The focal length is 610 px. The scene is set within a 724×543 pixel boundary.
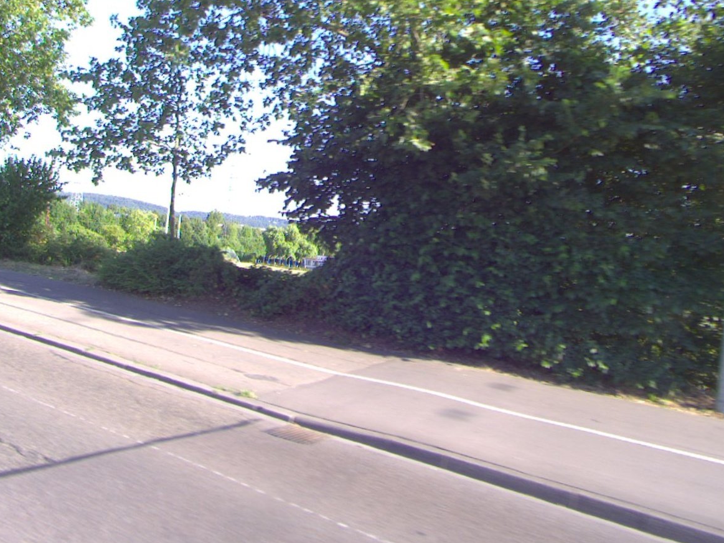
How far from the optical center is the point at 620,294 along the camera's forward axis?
8.89 m

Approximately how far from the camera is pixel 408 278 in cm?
997

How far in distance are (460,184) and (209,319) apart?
17.7 feet

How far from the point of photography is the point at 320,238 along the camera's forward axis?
11.0 meters

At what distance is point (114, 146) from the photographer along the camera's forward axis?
13741mm

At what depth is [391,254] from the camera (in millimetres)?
10183

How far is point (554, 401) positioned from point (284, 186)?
21.0 feet

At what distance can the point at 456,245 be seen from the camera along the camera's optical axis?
379 inches

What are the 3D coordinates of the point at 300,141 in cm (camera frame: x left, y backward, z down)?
(111, -1100, -227)

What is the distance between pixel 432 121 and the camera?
8725 mm

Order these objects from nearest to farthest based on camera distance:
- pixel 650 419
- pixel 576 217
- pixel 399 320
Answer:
pixel 650 419 < pixel 576 217 < pixel 399 320

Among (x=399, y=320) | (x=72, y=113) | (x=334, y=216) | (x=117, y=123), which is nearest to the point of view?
(x=399, y=320)

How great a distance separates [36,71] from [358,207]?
1630 centimetres

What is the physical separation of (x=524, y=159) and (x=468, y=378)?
114 inches

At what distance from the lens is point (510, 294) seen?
9.23 meters

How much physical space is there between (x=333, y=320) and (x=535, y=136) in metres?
4.39

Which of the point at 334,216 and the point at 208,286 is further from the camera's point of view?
the point at 208,286

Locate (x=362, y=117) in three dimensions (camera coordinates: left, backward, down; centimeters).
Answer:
(0, -986, -239)

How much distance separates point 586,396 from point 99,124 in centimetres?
1165

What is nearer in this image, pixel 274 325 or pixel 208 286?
pixel 274 325

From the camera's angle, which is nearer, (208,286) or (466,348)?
(466,348)

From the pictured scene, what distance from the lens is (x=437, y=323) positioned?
9747 millimetres

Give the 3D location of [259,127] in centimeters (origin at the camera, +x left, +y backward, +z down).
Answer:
(199, -1179, -269)
